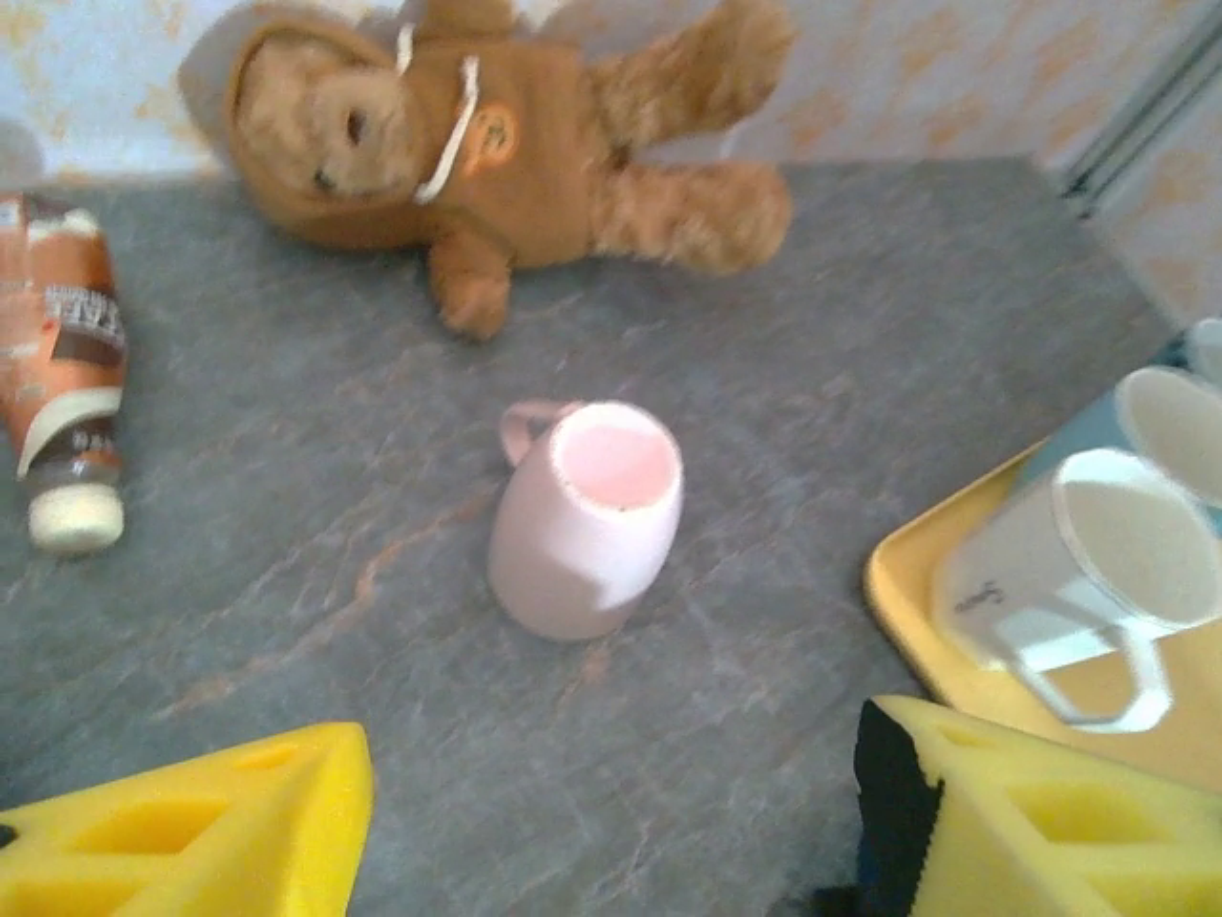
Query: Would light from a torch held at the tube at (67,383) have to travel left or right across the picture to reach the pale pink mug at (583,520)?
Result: Right.
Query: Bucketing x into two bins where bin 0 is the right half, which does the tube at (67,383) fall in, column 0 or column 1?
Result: Column 1.
